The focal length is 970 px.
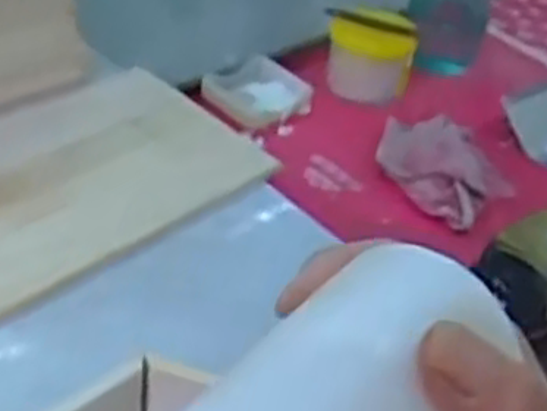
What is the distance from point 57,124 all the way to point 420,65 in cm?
33.3

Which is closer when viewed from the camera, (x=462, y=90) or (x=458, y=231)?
(x=458, y=231)

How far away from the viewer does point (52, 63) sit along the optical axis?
0.768 meters

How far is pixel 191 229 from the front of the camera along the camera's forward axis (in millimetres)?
687

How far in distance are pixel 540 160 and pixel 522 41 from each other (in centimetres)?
22.3

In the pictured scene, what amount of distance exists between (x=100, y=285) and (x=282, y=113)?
0.295m

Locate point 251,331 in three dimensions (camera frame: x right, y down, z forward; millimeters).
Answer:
(-13, 77, 596)

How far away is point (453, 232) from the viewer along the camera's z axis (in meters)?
0.745

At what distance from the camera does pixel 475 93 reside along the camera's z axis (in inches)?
38.52

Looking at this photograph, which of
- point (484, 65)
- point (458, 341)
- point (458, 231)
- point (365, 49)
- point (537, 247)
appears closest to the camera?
point (458, 341)

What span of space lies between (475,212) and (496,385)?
1.736ft

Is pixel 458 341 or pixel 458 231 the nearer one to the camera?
pixel 458 341

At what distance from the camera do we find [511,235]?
2.062ft

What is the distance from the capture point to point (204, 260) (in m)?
0.652

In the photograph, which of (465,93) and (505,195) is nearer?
(505,195)

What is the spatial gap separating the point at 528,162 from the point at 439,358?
0.632m

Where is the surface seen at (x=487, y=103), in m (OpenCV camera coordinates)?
(0.223, -0.106, 1.002)

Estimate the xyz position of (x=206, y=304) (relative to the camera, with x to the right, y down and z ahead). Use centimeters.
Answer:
(-4.3, 6.3, 61.6)

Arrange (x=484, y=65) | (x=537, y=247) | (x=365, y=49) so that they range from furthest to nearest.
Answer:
(x=484, y=65) > (x=365, y=49) > (x=537, y=247)

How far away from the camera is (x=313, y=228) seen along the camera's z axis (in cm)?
68.8

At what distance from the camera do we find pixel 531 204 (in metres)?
0.810

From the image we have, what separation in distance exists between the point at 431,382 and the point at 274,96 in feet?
2.124

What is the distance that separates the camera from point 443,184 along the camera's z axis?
75.8 cm
